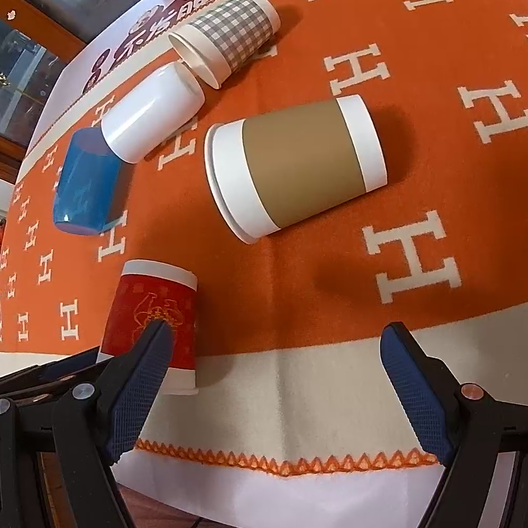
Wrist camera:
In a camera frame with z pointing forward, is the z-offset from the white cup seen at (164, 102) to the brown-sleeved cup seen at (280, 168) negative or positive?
negative
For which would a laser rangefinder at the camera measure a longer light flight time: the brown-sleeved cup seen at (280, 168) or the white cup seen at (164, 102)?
the white cup
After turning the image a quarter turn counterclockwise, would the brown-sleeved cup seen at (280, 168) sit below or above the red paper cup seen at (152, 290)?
above
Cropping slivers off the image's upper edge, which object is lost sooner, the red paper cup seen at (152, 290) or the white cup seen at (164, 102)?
the white cup
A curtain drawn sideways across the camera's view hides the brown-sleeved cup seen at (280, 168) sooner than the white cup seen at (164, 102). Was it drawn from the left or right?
right
